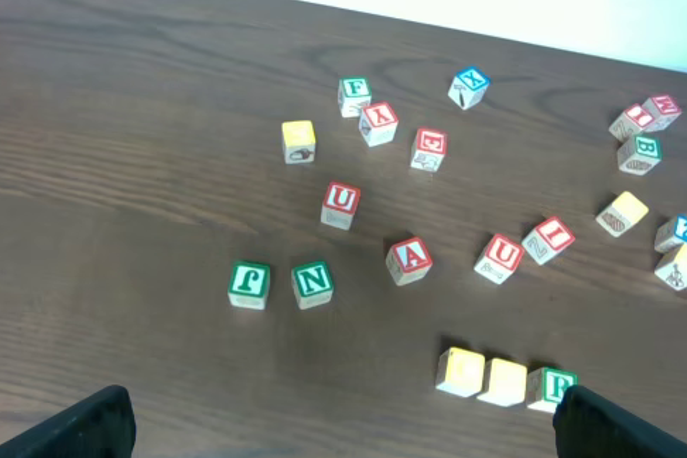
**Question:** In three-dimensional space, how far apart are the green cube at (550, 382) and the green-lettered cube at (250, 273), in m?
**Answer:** 0.263m

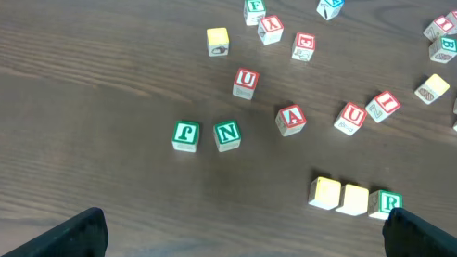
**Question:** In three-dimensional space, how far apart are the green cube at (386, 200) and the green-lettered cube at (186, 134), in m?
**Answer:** 0.262m

